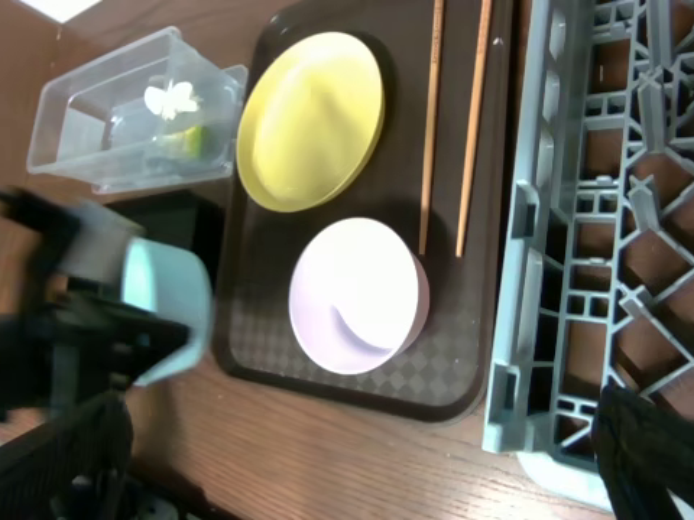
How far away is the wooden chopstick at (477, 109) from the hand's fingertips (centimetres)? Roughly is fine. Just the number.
33
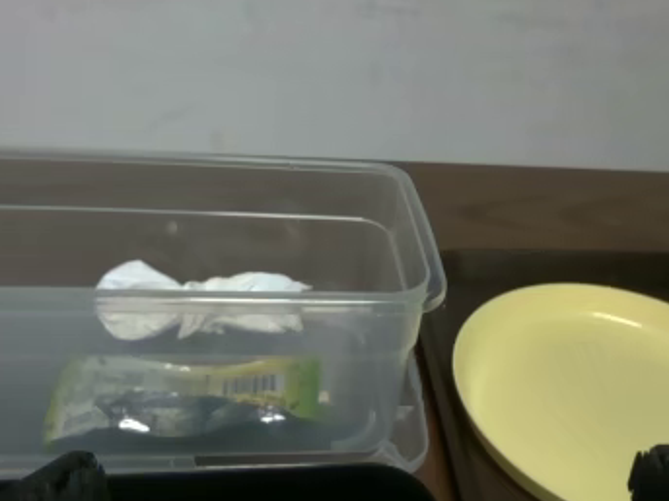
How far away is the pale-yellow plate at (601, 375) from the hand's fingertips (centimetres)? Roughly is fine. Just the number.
30
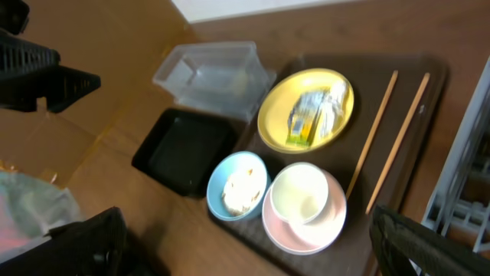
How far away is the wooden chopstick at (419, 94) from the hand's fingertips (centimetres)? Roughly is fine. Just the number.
40
